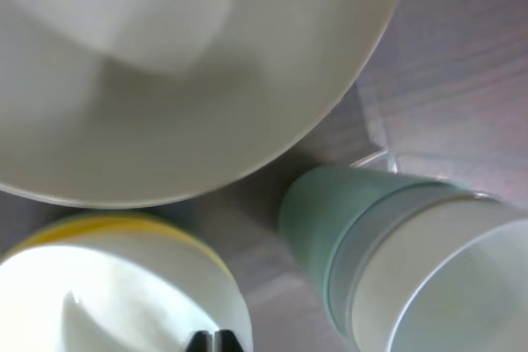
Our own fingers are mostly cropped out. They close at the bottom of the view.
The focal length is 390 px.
Give the straight-line distance between the white bowl located at (110,115) and the tool tip.
Answer: 117 millimetres
Is the white cup located at (473,312) leftward or rightward of the gripper?
Answer: Right
What is the forward (approach-axis) distance from the jaw tips to the white cup located at (473,312)?
Answer: 50 millimetres
